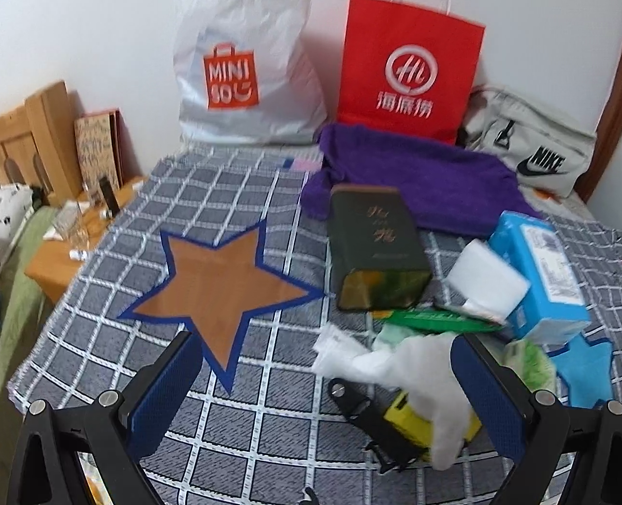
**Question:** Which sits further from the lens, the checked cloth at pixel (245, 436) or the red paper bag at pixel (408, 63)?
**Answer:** the red paper bag

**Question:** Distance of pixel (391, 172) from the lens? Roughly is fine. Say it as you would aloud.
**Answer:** four hundred forty-five millimetres

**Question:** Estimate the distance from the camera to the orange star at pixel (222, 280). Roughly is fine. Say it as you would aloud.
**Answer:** two hundred eighty-seven millimetres

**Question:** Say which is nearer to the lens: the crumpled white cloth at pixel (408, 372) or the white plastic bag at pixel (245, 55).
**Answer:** the crumpled white cloth

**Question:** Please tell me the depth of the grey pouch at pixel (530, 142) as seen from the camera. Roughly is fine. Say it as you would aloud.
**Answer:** four hundred twenty-five millimetres

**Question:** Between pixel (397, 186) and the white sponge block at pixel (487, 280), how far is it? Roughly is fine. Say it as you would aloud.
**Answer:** two hundred eleven millimetres

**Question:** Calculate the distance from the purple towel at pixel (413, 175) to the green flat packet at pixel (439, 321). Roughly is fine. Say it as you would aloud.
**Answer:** two hundred ninety-one millimetres

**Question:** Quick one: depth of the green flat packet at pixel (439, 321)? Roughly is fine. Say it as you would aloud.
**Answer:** two hundred twenty-three millimetres

